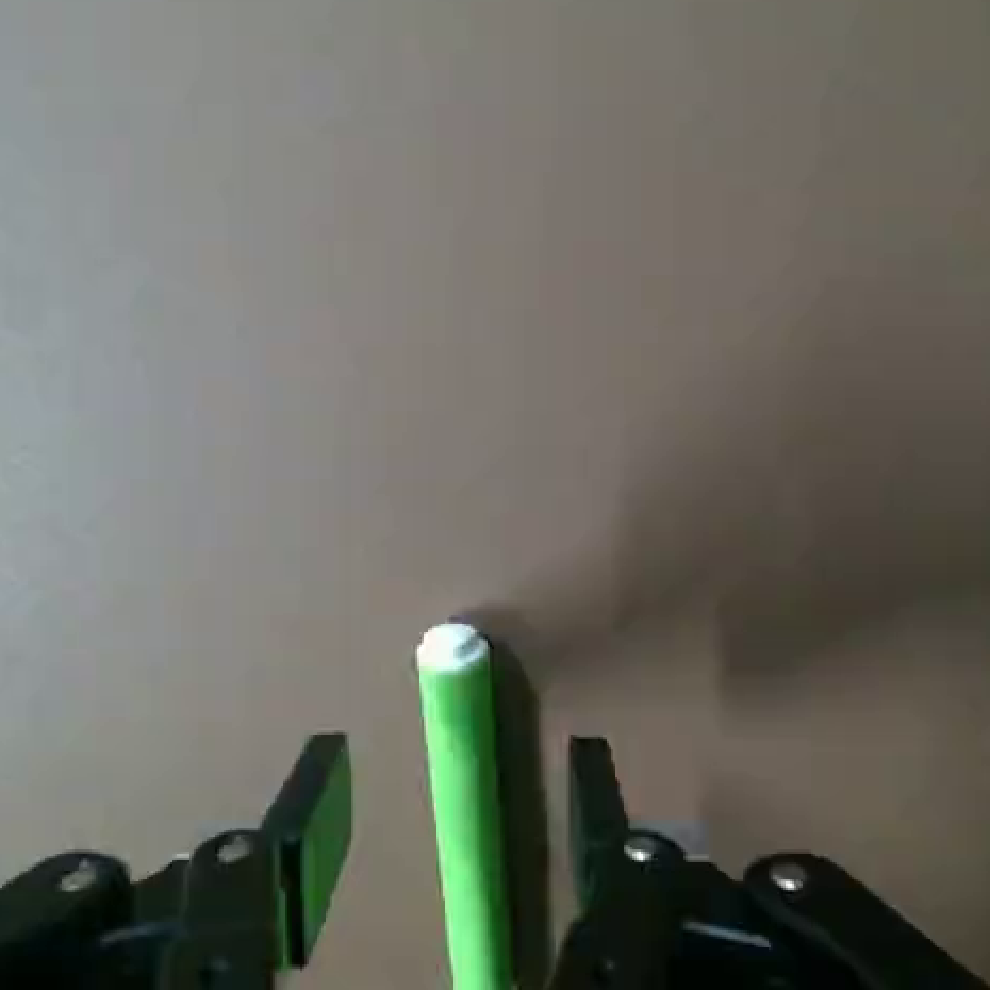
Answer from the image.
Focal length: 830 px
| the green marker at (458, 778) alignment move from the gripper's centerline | left by 0.00 m / down by 0.01 m |
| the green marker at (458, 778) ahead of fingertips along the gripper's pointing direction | 0.02 m |
